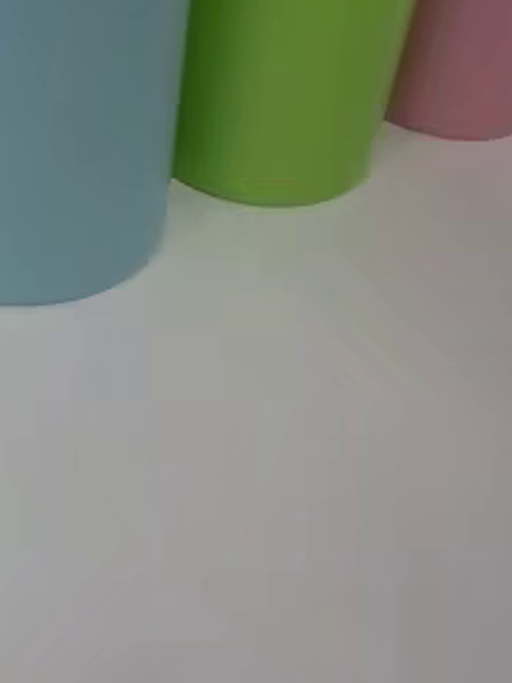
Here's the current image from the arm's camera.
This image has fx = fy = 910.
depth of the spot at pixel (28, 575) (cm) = 34
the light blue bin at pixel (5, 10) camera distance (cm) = 32
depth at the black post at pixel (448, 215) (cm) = no black post in view
